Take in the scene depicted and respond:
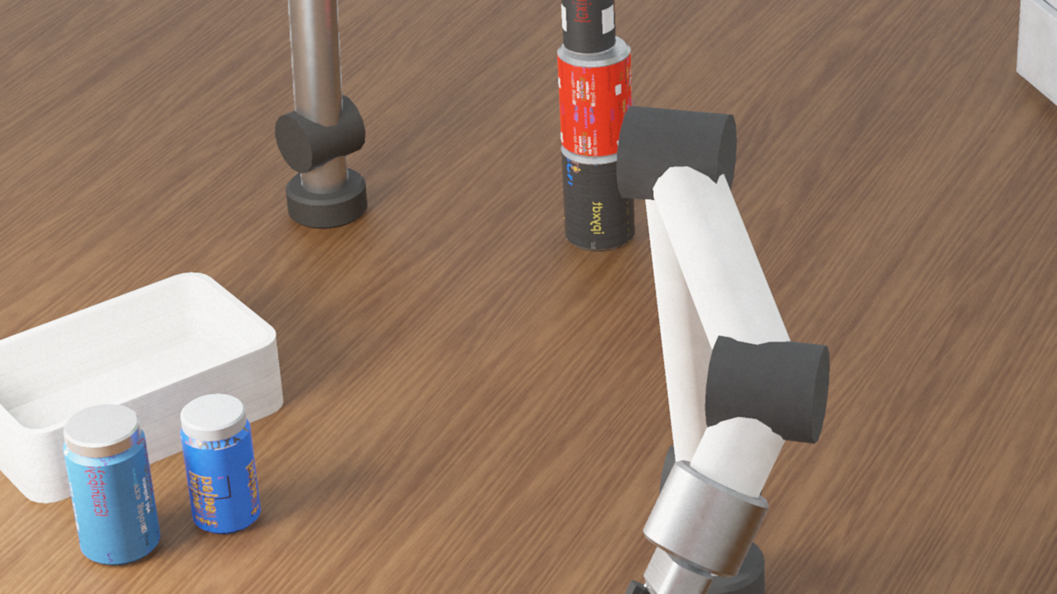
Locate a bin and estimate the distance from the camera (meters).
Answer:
[128,364], 2.433 meters

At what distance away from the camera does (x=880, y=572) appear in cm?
209.8

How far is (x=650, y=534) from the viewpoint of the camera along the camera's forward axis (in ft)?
5.487

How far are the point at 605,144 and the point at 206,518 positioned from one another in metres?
0.607

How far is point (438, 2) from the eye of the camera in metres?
3.144

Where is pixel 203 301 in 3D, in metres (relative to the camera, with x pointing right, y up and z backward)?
(-0.321, -0.004, -2.440)

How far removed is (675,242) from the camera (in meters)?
1.728

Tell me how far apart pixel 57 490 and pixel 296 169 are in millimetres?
533

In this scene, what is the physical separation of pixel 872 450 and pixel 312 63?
728mm

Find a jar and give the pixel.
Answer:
(111, 484)

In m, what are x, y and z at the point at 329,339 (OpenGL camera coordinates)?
(-0.198, -0.042, -2.461)

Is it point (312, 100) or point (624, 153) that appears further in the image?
point (312, 100)

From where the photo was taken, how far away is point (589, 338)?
2.439 m

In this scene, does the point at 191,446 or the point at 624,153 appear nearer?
the point at 624,153

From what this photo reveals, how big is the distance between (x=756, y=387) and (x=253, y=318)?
82.2cm

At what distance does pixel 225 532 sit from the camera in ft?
7.157

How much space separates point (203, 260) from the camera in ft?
8.557

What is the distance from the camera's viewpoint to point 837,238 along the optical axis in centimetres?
258.4

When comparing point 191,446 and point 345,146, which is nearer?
point 191,446
